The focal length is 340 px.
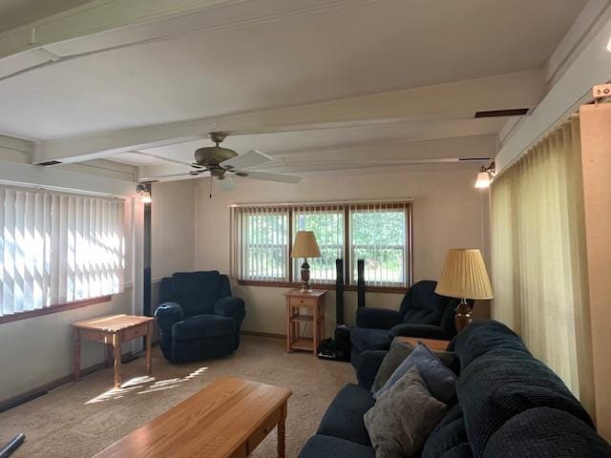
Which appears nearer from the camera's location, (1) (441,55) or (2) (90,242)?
(1) (441,55)

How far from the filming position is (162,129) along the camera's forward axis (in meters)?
2.57

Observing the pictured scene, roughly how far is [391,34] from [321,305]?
11.4 ft

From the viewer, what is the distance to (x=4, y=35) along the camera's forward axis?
4.46ft

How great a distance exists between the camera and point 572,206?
1.19 m

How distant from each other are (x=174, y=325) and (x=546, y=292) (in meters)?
3.55

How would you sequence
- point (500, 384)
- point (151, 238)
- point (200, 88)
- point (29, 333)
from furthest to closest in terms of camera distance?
point (151, 238), point (29, 333), point (200, 88), point (500, 384)

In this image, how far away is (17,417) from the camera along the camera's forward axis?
9.07ft

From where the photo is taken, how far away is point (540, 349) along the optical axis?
1705 mm

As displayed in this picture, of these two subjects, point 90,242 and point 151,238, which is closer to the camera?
point 90,242

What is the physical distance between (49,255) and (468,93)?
385cm

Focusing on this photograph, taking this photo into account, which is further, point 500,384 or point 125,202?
point 125,202

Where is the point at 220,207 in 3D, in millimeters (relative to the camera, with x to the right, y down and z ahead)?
(-1315, -331, 5199)

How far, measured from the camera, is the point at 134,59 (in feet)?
5.33

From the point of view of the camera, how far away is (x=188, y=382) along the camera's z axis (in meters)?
3.40

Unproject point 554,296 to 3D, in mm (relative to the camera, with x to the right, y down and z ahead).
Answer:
(1124, 304, 1527)

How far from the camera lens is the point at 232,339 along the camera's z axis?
4125mm

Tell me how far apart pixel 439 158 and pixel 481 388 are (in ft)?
7.99

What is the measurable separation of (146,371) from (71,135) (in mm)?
2502

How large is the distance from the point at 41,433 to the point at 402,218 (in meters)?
4.03

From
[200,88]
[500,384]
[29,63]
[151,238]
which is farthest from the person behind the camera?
[151,238]

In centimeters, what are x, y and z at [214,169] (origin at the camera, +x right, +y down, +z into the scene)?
(-65, -43, 242)

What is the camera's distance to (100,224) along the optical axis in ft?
12.7
